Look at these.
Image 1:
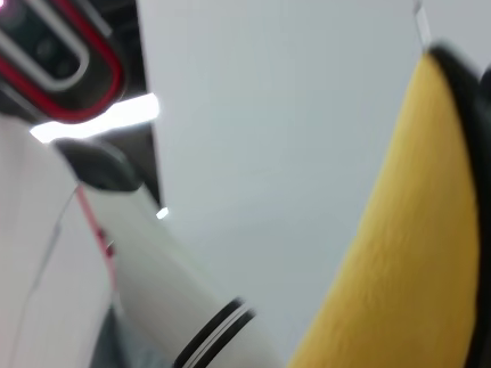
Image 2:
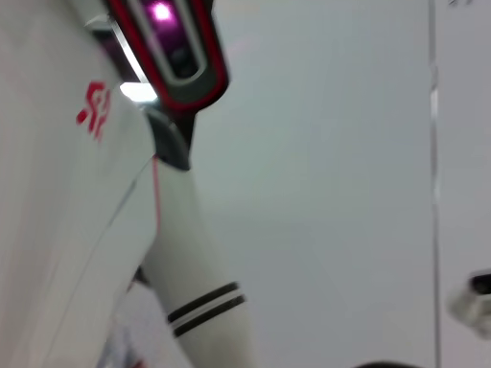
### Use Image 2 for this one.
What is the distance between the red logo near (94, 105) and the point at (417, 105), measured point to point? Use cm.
Just about 73.0 centimetres.

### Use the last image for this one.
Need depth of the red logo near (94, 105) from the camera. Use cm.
Maybe 29.2 centimetres.

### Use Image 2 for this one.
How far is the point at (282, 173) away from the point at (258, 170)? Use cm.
I get 4.0 centimetres.

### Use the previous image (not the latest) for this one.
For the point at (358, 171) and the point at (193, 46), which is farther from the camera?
The point at (193, 46) is further.

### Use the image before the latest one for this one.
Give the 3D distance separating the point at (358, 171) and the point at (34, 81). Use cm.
Approximately 59.8 centimetres.

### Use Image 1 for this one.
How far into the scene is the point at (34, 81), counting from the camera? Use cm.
Depth: 32.1 centimetres.

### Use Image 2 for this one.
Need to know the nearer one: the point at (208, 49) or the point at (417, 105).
Closer: the point at (208, 49)

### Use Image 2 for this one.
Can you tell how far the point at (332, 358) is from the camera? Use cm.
About 80.0 centimetres.

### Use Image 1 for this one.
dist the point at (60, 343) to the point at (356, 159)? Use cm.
Straight line: 58.1 centimetres.

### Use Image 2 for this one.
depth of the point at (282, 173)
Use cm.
The depth is 92.3 centimetres.

